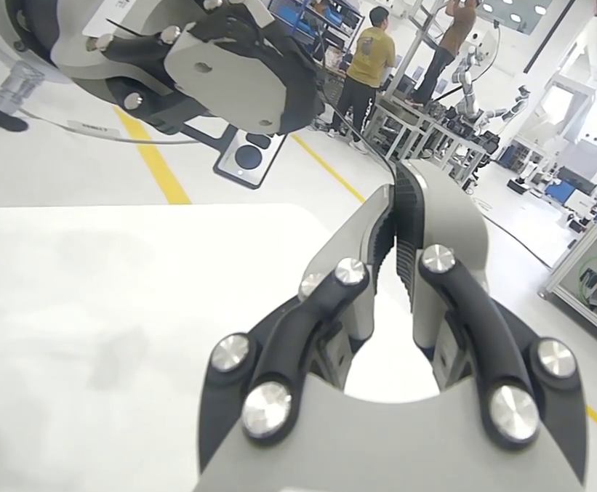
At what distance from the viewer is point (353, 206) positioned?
2.662 meters

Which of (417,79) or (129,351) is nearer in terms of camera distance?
(129,351)

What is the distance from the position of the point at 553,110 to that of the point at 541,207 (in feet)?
6.358

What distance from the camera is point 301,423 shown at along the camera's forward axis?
0.218 ft

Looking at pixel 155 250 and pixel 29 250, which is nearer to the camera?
pixel 29 250

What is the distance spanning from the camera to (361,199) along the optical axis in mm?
2848

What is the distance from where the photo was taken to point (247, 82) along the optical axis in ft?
0.446

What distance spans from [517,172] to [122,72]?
708.0 cm

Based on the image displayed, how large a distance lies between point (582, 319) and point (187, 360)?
3518mm

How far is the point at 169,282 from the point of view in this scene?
513mm

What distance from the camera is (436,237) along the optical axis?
0.092m

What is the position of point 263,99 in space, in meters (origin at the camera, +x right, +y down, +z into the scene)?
(-0.015, -0.066, 0.145)

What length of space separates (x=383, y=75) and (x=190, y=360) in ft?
11.929

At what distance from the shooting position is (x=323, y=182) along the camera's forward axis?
111.07 inches

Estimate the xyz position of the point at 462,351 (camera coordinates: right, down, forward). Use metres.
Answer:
(0.037, 0.024, 0.071)

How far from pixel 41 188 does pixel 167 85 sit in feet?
5.661

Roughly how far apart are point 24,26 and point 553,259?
4.825m

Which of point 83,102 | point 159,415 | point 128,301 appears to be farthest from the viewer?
point 83,102

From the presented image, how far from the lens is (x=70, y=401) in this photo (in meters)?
0.380

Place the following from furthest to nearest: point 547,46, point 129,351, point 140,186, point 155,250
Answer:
point 547,46 → point 140,186 → point 155,250 → point 129,351

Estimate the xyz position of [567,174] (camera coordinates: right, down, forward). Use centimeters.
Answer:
(499.0, -125.5, 485.4)

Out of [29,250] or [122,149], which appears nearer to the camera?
[29,250]

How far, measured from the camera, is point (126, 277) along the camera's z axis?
0.498 m
